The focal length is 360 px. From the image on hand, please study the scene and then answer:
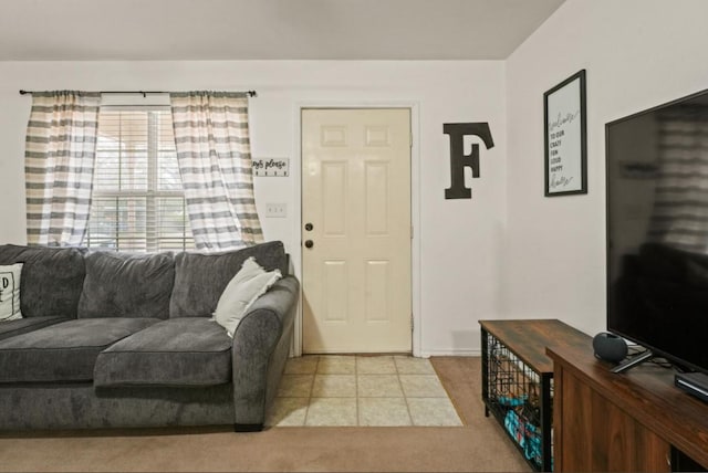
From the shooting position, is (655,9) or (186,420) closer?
(655,9)

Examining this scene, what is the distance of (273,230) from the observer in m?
2.95

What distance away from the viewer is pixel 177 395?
72.6 inches

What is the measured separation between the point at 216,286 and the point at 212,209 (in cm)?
69

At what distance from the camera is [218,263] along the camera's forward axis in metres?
2.59

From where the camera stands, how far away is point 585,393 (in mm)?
1225

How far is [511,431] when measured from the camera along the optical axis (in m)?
1.73

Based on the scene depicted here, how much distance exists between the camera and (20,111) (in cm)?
288

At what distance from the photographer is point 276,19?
2.33 m

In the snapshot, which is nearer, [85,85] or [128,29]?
[128,29]

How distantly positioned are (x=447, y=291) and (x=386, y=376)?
864 mm

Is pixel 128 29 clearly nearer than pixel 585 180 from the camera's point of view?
No

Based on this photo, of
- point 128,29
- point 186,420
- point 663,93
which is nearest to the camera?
point 663,93

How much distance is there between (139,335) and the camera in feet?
6.39

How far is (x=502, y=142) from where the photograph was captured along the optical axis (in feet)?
9.77

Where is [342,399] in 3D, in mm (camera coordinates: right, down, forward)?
(-72, 1013, 2262)

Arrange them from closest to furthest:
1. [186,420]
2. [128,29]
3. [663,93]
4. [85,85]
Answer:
[663,93] < [186,420] < [128,29] < [85,85]

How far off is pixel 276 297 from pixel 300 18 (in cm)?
177

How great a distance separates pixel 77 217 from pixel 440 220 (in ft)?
9.43

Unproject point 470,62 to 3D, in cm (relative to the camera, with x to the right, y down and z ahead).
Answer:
(95, -141, 295)

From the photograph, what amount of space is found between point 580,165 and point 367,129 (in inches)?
62.0

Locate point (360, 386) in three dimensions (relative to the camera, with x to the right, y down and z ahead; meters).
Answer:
(0.04, 1.00, 2.44)

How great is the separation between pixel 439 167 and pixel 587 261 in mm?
1368
